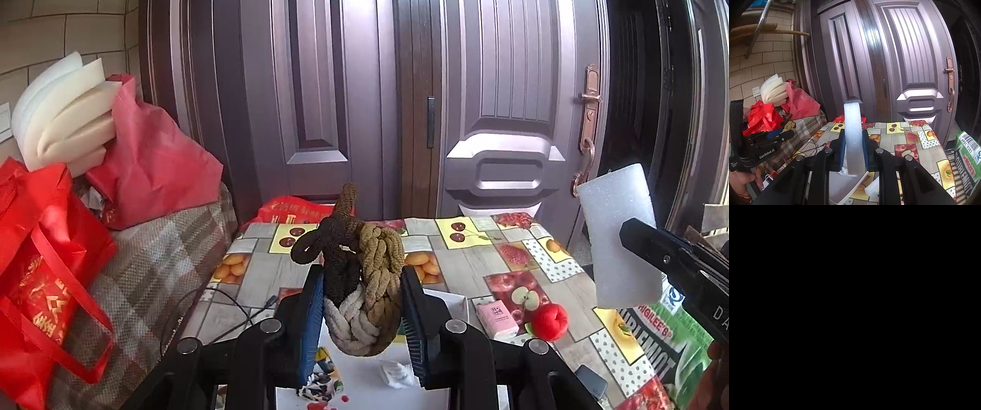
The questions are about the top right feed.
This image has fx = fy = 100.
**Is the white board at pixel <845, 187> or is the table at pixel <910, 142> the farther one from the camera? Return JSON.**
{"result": "table"}

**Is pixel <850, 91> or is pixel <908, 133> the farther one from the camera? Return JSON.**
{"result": "pixel <850, 91>"}

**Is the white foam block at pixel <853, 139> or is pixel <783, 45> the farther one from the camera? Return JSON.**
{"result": "pixel <783, 45>"}

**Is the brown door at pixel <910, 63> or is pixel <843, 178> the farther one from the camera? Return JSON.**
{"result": "brown door at pixel <910, 63>"}

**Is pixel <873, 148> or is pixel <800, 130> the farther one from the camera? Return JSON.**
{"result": "pixel <800, 130>"}

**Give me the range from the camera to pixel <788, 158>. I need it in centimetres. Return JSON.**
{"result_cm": 52.7}

